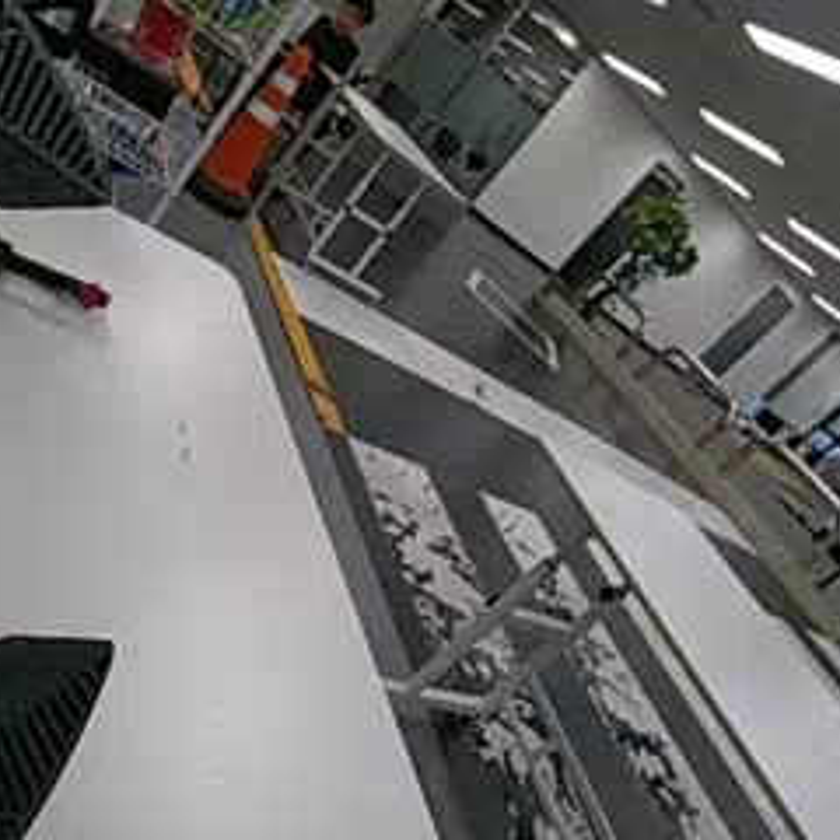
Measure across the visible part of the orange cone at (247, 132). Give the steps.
Actual size: about 57.2 cm
Edge pixels: (220, 192), (276, 71)
Apparent size = sqrt((276 - 220)^2 + (192 - 71)^2) = 133 px
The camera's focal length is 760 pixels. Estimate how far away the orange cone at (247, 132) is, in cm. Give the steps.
Distance from the camera = focal length * actual size / apparent size = 760 * 57.2 / 133 = 326.9 cm
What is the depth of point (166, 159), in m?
1.450
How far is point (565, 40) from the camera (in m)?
6.695
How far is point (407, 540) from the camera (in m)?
2.419
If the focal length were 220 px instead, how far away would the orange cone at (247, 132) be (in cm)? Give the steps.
Distance from the camera = focal length * actual size / apparent size = 220 * 57.2 / 133 = 94.6 cm
